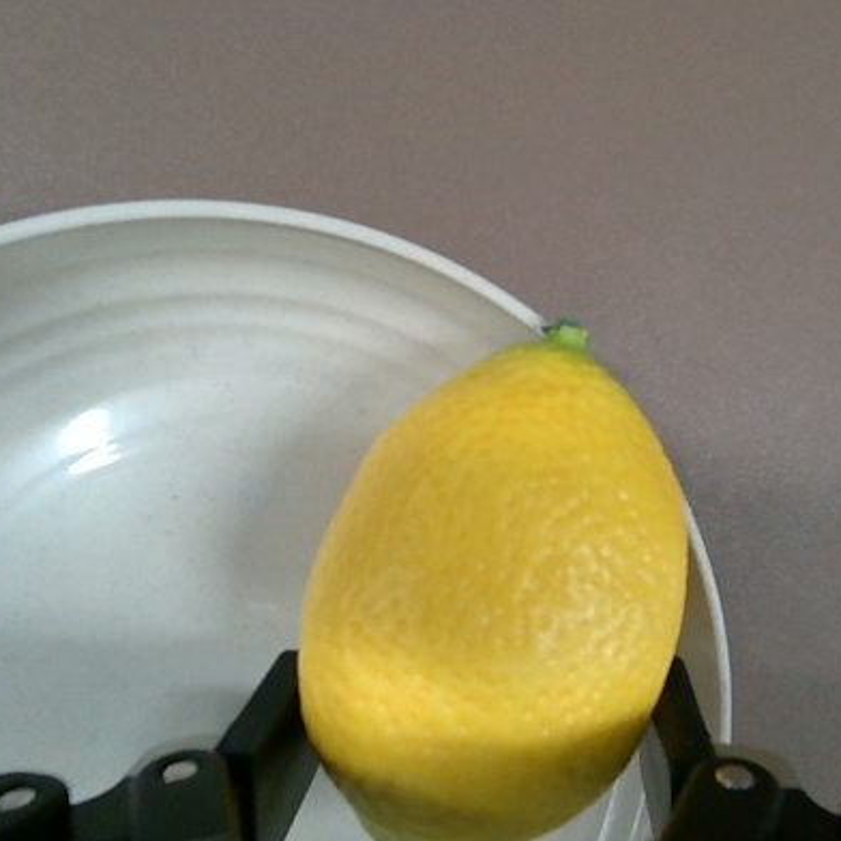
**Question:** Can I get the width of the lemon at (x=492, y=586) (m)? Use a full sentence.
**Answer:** The width across the lemon at (x=492, y=586) works out to 0.069 metres.

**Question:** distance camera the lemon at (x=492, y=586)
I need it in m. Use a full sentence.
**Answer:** The z-distance from the camera to the lemon at (x=492, y=586) is 0.118 metres.

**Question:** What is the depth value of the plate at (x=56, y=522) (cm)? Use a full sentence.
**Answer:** Looking through the camera, the plate at (x=56, y=522) is about 14.8 centimetres away.

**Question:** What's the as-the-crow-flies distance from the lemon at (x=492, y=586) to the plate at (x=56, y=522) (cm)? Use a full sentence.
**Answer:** The estimated distance from the plate at (x=56, y=522) to the lemon at (x=492, y=586) is 8.6 centimetres.

